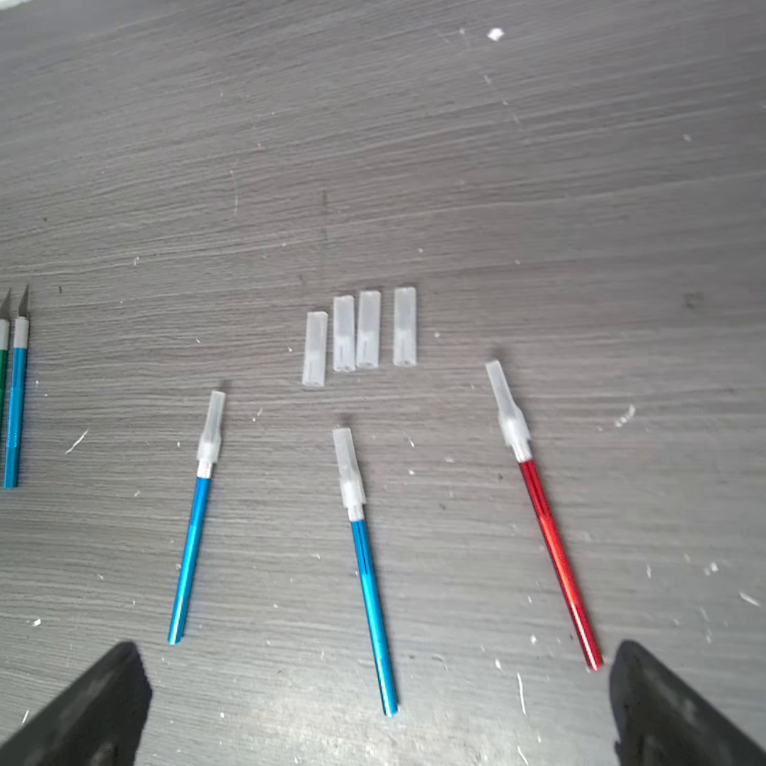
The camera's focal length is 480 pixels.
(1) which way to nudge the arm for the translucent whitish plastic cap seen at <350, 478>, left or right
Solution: Left.
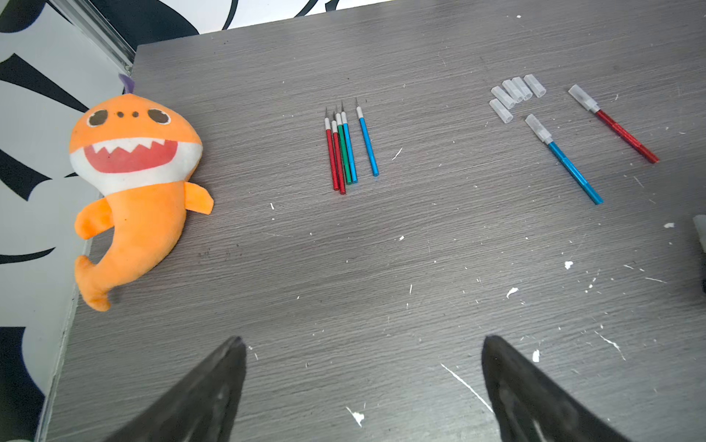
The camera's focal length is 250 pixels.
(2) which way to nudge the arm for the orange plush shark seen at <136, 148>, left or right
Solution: Left.
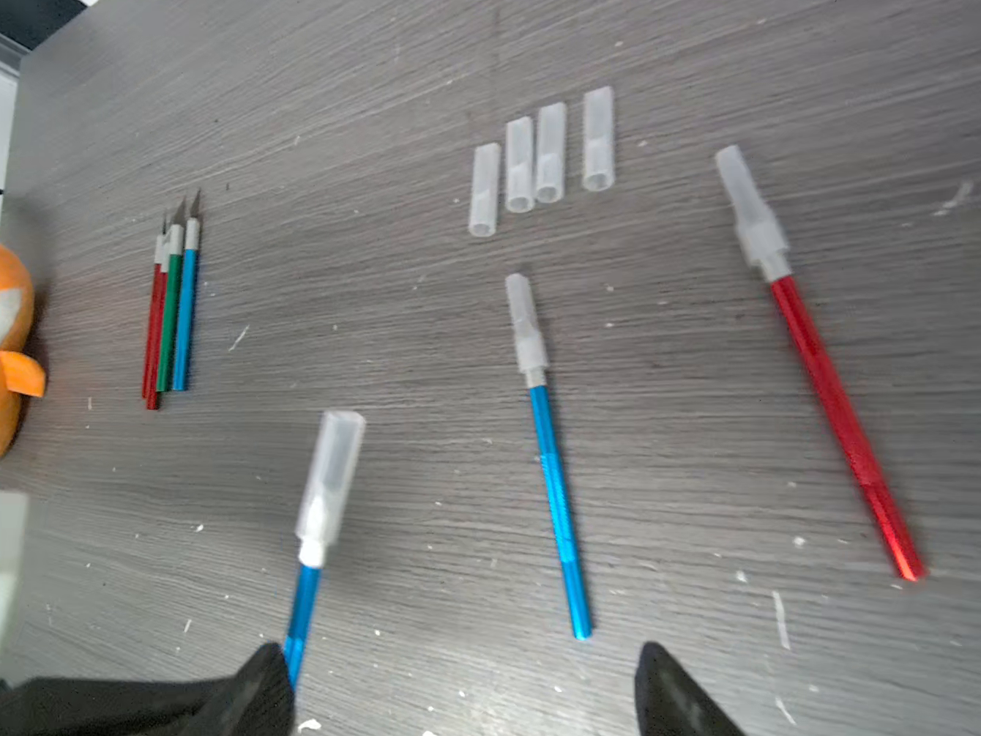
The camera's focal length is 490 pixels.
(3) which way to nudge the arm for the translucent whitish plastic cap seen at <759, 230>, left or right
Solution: Right.
